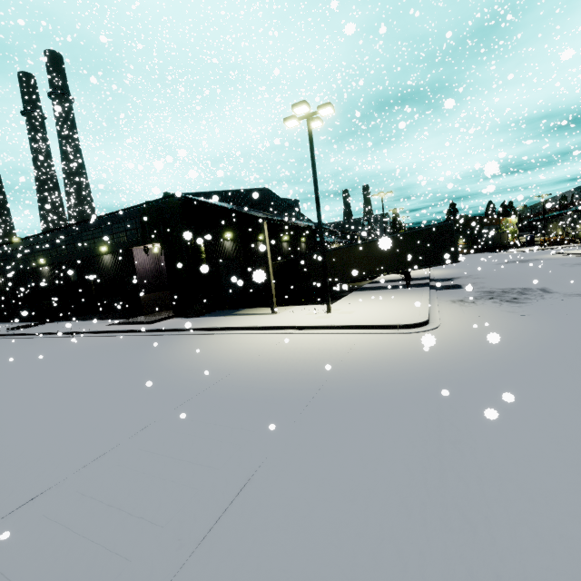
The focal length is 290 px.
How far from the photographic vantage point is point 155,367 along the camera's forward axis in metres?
10.2

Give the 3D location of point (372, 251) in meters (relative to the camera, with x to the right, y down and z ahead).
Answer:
(6.11, -2.94, 21.61)

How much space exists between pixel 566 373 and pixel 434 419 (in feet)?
11.9

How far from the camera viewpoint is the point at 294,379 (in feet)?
25.3

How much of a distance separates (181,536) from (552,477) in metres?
4.64

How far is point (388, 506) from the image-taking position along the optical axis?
11.5ft

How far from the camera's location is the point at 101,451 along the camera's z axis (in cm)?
538

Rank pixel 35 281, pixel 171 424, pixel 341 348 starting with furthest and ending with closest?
pixel 35 281 → pixel 341 348 → pixel 171 424

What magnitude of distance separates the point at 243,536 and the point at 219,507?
22.9 inches

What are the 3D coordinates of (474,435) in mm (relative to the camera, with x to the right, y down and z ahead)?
(2924, 2303, 4621)

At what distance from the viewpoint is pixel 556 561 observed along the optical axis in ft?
8.90

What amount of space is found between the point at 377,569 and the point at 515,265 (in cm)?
3665

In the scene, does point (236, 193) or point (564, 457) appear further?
point (236, 193)

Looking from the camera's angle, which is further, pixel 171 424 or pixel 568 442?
pixel 171 424

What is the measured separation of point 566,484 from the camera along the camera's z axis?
139 inches

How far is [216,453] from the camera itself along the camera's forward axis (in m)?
4.93

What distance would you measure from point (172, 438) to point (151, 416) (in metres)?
1.32

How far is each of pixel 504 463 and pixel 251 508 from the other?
3.45 meters

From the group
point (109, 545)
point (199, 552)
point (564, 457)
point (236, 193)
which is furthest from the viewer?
point (236, 193)

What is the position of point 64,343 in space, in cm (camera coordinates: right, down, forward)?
(-1292, 304, 1664)

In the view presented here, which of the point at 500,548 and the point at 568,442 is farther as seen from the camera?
the point at 568,442

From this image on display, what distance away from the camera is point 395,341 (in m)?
9.85

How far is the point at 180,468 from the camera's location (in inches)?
183
